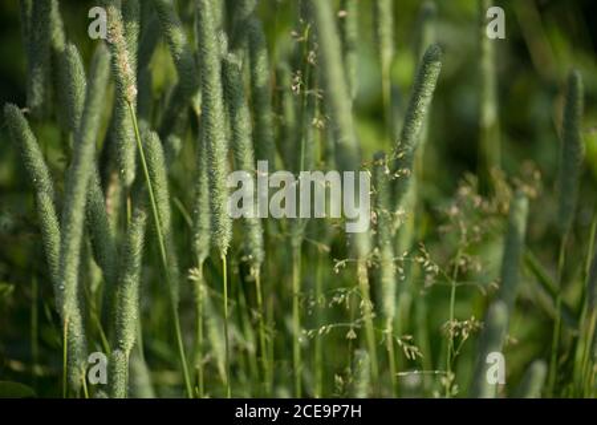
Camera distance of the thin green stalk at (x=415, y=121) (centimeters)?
around 67.8 cm
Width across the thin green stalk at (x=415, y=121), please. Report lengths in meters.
around 0.008 m
